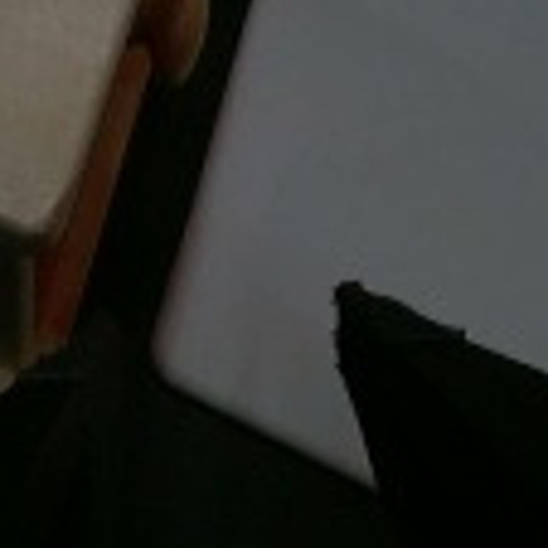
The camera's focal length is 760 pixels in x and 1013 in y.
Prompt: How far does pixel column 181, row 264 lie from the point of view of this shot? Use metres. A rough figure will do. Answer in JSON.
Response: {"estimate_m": 0.24}

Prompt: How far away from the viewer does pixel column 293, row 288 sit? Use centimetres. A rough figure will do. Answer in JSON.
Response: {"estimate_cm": 25}

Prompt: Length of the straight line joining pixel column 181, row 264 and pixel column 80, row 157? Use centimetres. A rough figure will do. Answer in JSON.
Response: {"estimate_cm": 12}

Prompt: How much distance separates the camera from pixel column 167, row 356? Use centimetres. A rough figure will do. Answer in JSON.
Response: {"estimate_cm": 23}

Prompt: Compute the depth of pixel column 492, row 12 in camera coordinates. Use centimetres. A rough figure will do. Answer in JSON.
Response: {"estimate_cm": 31}

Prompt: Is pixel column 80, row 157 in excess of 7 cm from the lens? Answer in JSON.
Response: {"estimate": true}

